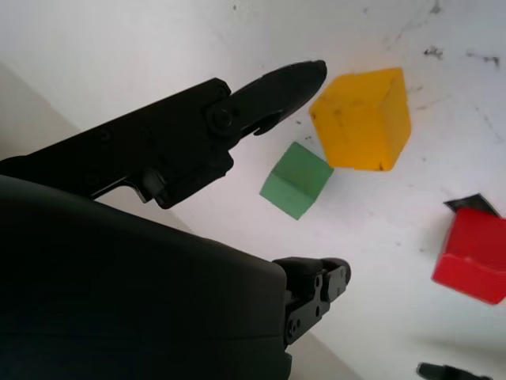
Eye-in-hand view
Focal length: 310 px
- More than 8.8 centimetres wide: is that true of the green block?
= no
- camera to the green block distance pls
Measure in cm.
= 28.9
